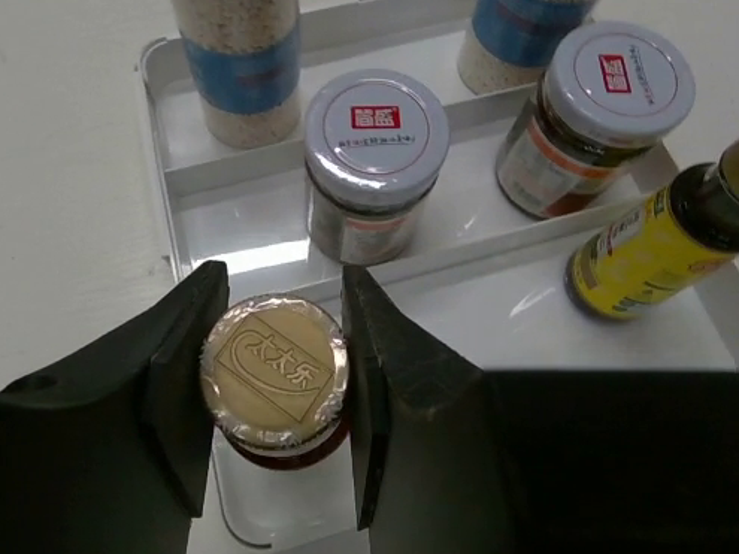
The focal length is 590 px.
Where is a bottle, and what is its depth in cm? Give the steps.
Pixel: (712, 214)
Edges: (671, 184), (722, 265)
Apparent size = √((722 − 671)² + (265 − 184)²) = 96 px
Actual size ≈ 3.6 cm
Distance from the camera = focal length × actual size / apparent size = 590 × 3.6 / 96 = 22.1 cm
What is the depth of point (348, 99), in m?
0.25
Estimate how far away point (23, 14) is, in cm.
41.3
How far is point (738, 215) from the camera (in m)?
0.20
